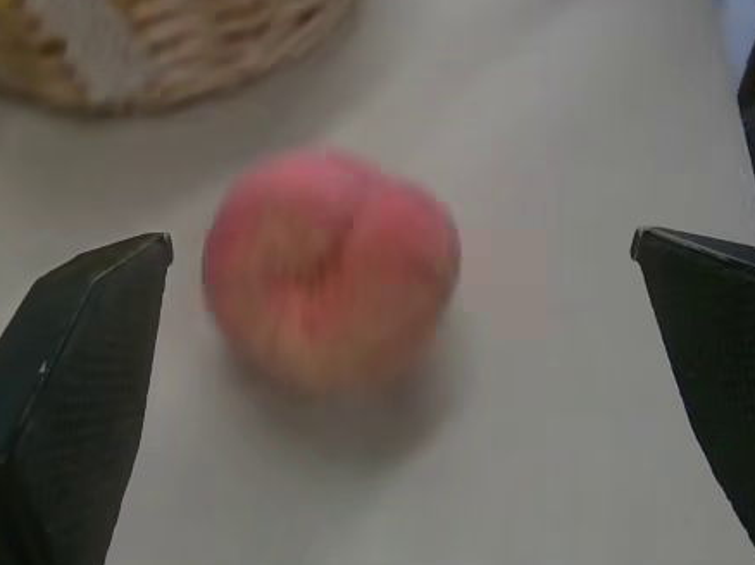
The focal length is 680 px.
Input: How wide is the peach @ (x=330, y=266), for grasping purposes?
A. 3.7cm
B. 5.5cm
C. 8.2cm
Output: B. 5.5cm
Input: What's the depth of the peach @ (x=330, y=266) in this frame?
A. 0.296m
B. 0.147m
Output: B. 0.147m
